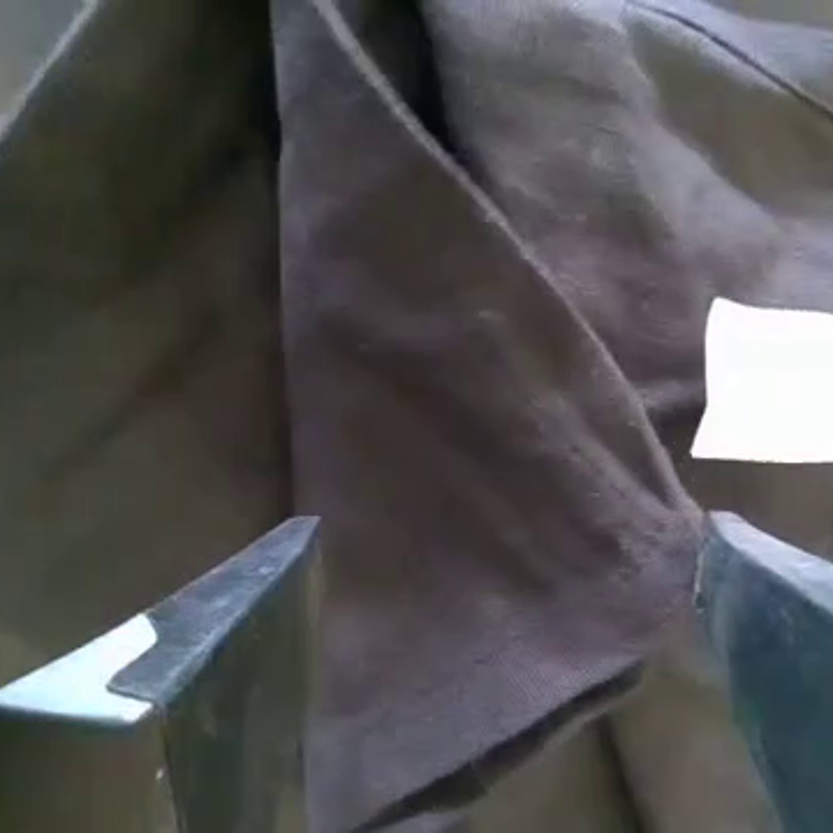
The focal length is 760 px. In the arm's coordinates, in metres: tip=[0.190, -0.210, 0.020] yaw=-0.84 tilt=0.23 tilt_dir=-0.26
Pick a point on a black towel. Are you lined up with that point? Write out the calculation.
Black towel: at (480, 440)
Where the gripper would land: (491, 511)
Gap right in the image ≈ -0.002 m
Gap up in the image ≈ 0.013 m
Image right, in the arm's axes = (cos(yaw), sin(yaw)) = (cos(-0.84), sin(-0.84)) = (0.667, -0.745)
Image up, in the arm's axes = (-sin(yaw), cos(yaw)) = (0.745, 0.667)
Move = gap right × image right + gap up × image up = -0.002 × (0.667, -0.745) + 0.013 × (0.745, 0.667) = (0.008, 0.010) m
New position = tip + move = (0.190, -0.210) + (0.008, 0.010) = (0.198, -0.200) m
Distance to move = √(0.008² + 0.010²) = 0.013 m
Lined up (within 0.02 m)? 0.013 < 0.02, so yes
